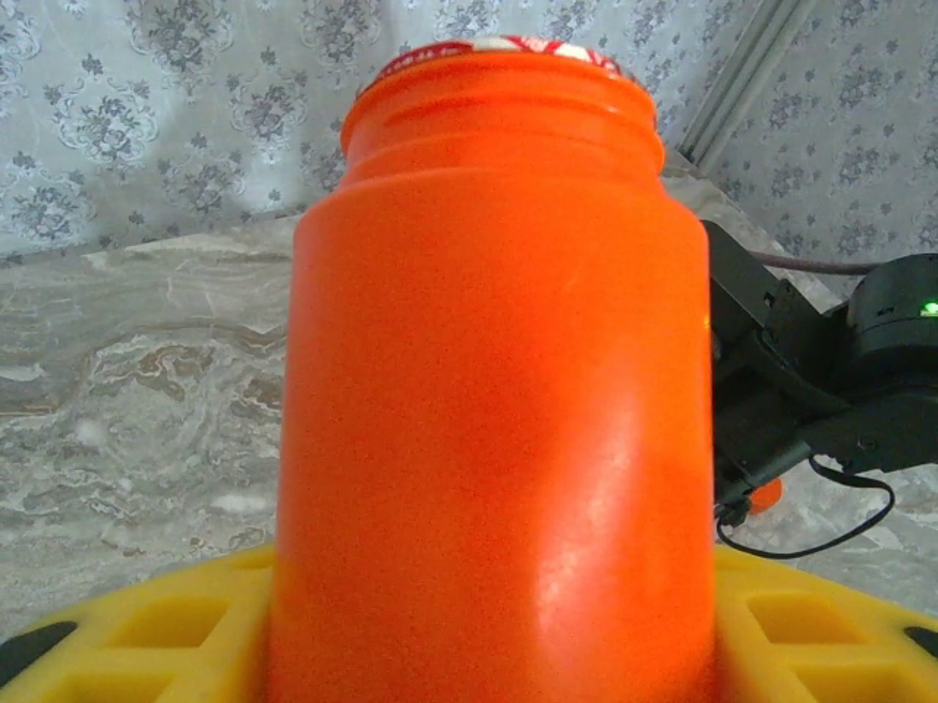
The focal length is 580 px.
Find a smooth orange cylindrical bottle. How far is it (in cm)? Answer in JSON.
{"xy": [496, 403], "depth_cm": 5.4}
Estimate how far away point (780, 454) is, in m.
0.27
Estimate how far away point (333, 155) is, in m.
0.53
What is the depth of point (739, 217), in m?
0.73
